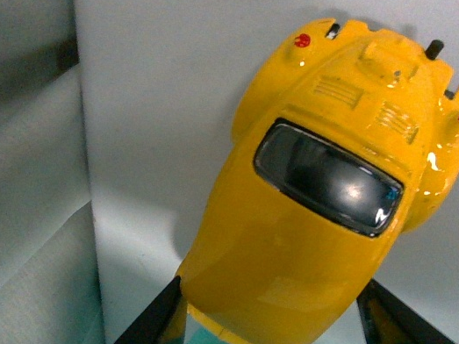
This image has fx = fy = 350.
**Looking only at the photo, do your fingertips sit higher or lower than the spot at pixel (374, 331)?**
higher

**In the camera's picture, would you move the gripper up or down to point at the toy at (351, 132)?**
up

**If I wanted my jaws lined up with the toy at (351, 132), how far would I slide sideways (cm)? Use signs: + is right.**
1.2

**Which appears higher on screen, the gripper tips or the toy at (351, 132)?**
the toy at (351, 132)

